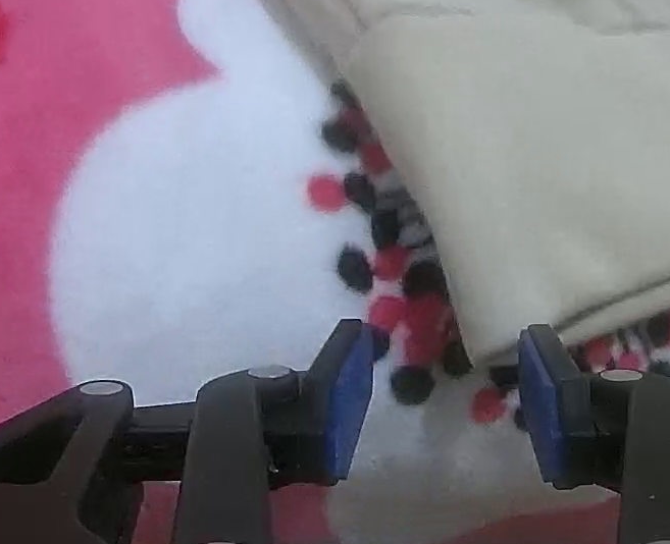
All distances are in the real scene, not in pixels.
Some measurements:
[INFO] distance from pixel (416, 126) to pixel (184, 255): 6.1 centimeters.
[INFO] distance from pixel (603, 23) to pixel (501, 71): 7.4 centimeters.
[INFO] distance between pixel (500, 480) and pixel (465, 151): 8.0 centimeters.
[INFO] closest to lens, pixel (603, 23) or pixel (232, 402): Pixel (232, 402).
[INFO] pixel (465, 151) range from camera: 17.0 centimeters.
[INFO] pixel (501, 71) z distance from camera: 18.7 centimeters.
